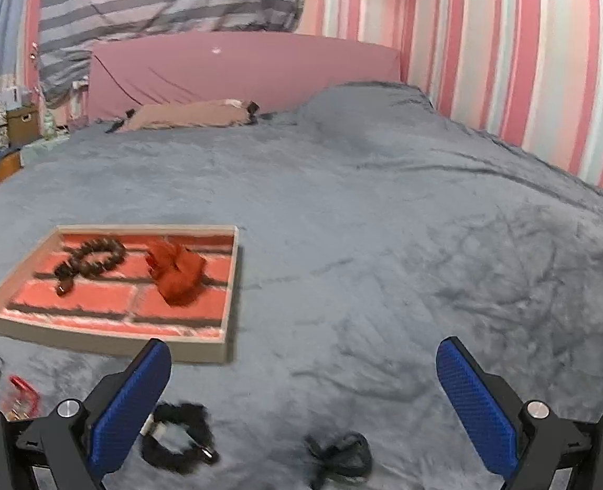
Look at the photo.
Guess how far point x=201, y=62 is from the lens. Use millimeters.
1659 millimeters

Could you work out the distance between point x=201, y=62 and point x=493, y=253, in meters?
1.889 meters

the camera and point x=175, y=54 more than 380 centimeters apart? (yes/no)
No

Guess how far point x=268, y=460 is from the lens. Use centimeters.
21.3 centimeters

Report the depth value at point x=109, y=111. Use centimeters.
164.7 centimeters

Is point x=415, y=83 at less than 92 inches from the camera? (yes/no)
Yes

